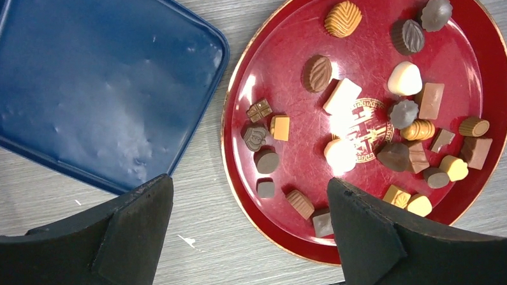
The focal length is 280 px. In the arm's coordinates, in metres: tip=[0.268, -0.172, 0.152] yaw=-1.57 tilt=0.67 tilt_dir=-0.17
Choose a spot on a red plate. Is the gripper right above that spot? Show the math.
Red plate: pixel (463, 58)
Where the gripper would land: (233, 139)
Error right in the image ≈ 0.243 m
Error up in the image ≈ 0.081 m
Image right, in the arm's axes = (cos(yaw), sin(yaw)) = (cos(-1.57), sin(-1.57)) = (0.001, -1.000)
Image up, in the arm's axes = (-sin(yaw), cos(yaw)) = (1.000, 0.001)
Move = error right × image right + error up × image up = 0.243 × (0.001, -1.000) + 0.081 × (1.000, 0.001) = (0.081, -0.243) m
New position = tip + move = (0.268, -0.172) + (0.081, -0.243) = (0.349, -0.415) m
Distance to move = √(0.081² + (-0.243)²) = 0.256 m
Lined up (within 0.02 m)? 0.256 ≥ 0.02, so no
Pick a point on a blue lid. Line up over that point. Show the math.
Blue lid: pixel (106, 62)
Where the gripper would land: (233, 139)
Error right in the image ≈ -0.114 m
Error up in the image ≈ 0.073 m
Image right, in the arm's axes = (cos(yaw), sin(yaw)) = (cos(-1.57), sin(-1.57)) = (0.001, -1.000)
Image up, in the arm's axes = (-sin(yaw), cos(yaw)) = (1.000, 0.001)
Move = error right × image right + error up × image up = -0.114 × (0.001, -1.000) + 0.073 × (1.000, 0.001) = (0.073, 0.114) m
New position = tip + move = (0.268, -0.172) + (0.073, 0.114) = (0.341, -0.058) m
Distance to move = √(0.073² + 0.114²) = 0.135 m
Lined up to begin with (within 0.02 m)? 0.135 ≥ 0.02, so no
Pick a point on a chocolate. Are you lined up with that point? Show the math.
Chocolate: pixel (476, 148)
Where the gripper would land: (233, 139)
Error right in the image ≈ 0.261 m
Error up in the image ≈ -0.013 m
Image right, in the arm's axes = (cos(yaw), sin(yaw)) = (cos(-1.57), sin(-1.57)) = (0.001, -1.000)
Image up, in the arm's axes = (-sin(yaw), cos(yaw)) = (1.000, 0.001)
Move = error right × image right + error up × image up = 0.261 × (0.001, -1.000) + (-0.013) × (1.000, 0.001) = (-0.013, -0.261) m
New position = tip + move = (0.268, -0.172) + (-0.013, -0.261) = (0.255, -0.433) m
Distance to move = √((-0.013)² + (-0.261)²) = 0.261 m
Lined up (within 0.02 m)? 0.261 ≥ 0.02, so no
